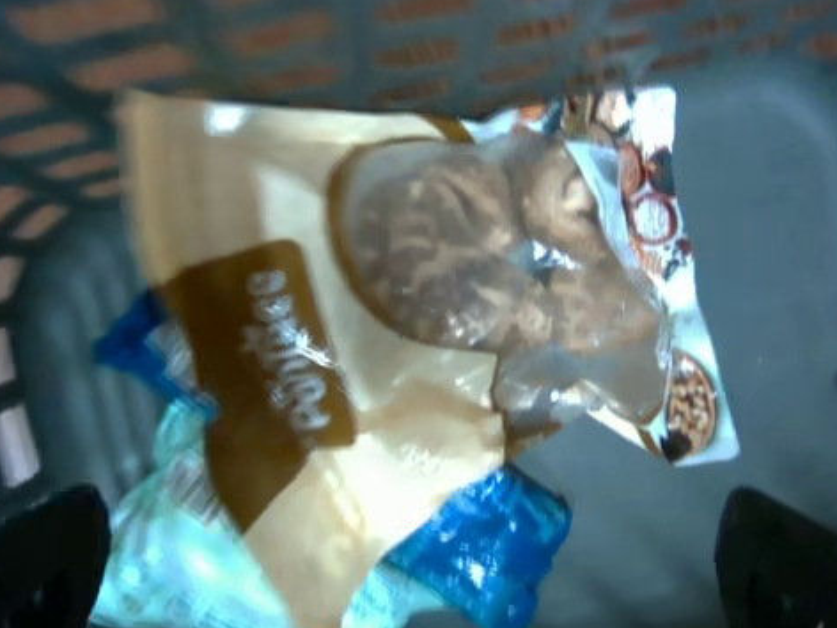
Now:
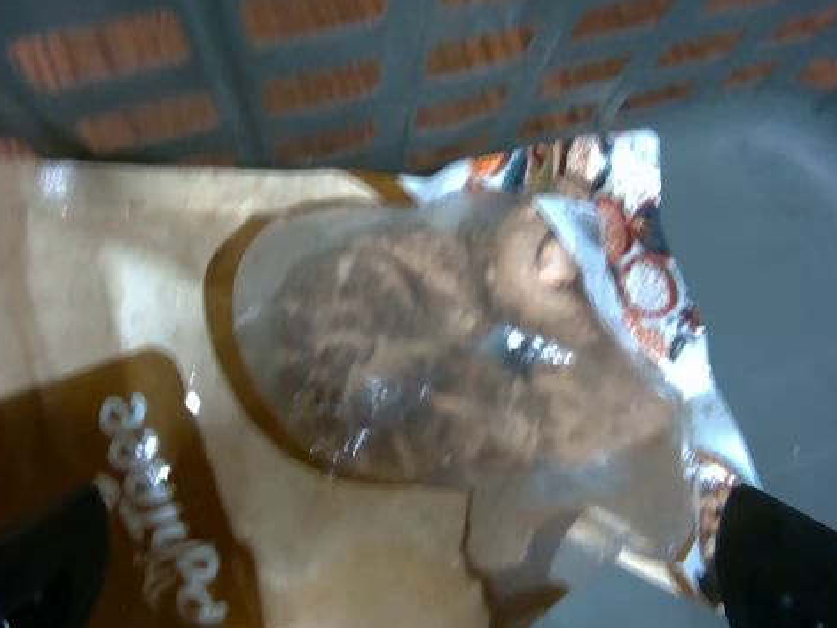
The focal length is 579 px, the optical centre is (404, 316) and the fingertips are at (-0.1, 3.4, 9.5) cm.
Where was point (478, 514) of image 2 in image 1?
[503, 372]
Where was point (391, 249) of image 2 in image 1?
[451, 177]
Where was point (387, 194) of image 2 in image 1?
[450, 134]
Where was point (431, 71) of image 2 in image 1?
[498, 40]
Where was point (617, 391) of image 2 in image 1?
[616, 298]
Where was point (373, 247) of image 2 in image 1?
[437, 175]
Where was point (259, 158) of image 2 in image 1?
[360, 103]
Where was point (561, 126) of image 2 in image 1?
[599, 82]
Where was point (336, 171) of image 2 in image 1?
[414, 114]
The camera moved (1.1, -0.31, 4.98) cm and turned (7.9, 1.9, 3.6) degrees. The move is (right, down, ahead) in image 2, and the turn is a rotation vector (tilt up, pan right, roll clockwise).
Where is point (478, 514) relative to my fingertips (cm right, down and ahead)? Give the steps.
In image 1: (503, 372)
Lens distortion: small
Without the rotation = (503, 372) rotated by (-7.9, -1.9, -3.6) degrees = (491, 448)
Parallax in y = 448 - 514 = -66 px
Pixels from centre = 448 - 316 = 132 px
Depth = (focal length * move down - pixels from centre * move ahead) / parallax = (579 * (-0.31) - 132 * 4.98) / (-66) = (-179.49 - 657.36) / (-66) = -836.85 / (-66) = 12.7 cm
Right of the camera = (x - centre x) * depth / focal length = (478 - 404) * 12.7 / 579 = 1.6 cm
Down from the camera = (y - centre y) * depth / focal length = (514 - 316) * 12.7 / 579 = 4.3 cm
Offset = (right, down, depth) - fingertips = (1.6, 4.3, 12.7) - (-0.1, 3.4, 9.5) = (1.7, 0.9, 3.2) cm
If I closed now, would that point be between the fingertips? no
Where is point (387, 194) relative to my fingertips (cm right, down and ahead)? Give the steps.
In image 1: (450, 134)
Lens distortion: small
Without the rotation = (450, 134) rotated by (-7.9, -1.9, -3.6) degrees = (421, 217)
Parallax in x = 421 - 387 = 34 px
Pixels from centre = 421 - 404 = 17 px
Depth = (focal length * move right - pixels from centre * move ahead) / parallax = (579 * 1.1 - 17 * 4.98) / 34 = (636.9 - 84.66) / 34 = 552.24 / 34 = 16.2 cm
Right of the camera = (x - centre x) * depth / focal length = (387 - 404) * 16.2 / 579 = -0.5 cm
Down from the camera = (y - centre y) * depth / focal length = (194 - 316) * 16.2 / 579 = -3.4 cm
Offset = (right, down, depth) - fingertips = (-0.5, -3.4, 16.2) - (-0.1, 3.4, 9.5) = (-0.4, -6.8, 6.7) cm
If I closed now, would that point be between the fingertips? no
